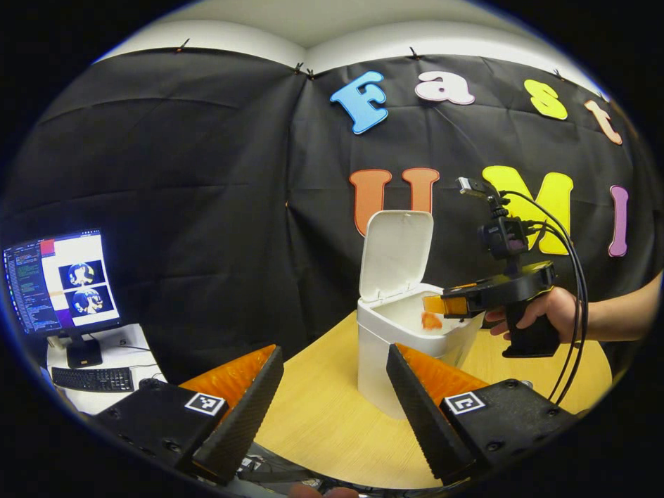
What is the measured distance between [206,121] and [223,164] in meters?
0.211

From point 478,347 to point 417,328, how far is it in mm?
293

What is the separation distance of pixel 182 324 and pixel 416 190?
39.20 inches

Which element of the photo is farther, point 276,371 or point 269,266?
point 269,266

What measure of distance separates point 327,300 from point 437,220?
56.5 centimetres

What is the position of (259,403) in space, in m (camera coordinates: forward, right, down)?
(0.085, -0.039, 0.089)

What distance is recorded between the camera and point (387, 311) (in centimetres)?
44.1

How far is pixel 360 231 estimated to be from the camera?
0.810 metres

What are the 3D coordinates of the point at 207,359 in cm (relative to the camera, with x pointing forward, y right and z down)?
(71.8, -51.8, 50.4)

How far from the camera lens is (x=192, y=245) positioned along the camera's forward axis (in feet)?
2.193

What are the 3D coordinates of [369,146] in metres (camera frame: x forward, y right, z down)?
(0.754, 0.137, -0.436)

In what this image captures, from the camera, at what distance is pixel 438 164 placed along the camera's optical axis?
0.635 metres

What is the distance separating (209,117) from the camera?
1.913 ft

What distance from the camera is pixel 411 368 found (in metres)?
0.106

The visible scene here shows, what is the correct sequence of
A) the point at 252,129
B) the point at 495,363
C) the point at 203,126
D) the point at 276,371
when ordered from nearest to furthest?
the point at 276,371
the point at 495,363
the point at 203,126
the point at 252,129

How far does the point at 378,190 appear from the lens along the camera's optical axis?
750 mm

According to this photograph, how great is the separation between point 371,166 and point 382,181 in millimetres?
88

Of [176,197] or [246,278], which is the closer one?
[176,197]

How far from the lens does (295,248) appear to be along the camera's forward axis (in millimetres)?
907

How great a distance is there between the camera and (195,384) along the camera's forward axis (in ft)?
0.258

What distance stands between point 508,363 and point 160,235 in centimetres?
117.8

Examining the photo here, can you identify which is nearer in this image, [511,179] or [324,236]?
[511,179]

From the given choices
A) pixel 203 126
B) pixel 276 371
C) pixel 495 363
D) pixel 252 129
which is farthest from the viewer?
pixel 252 129
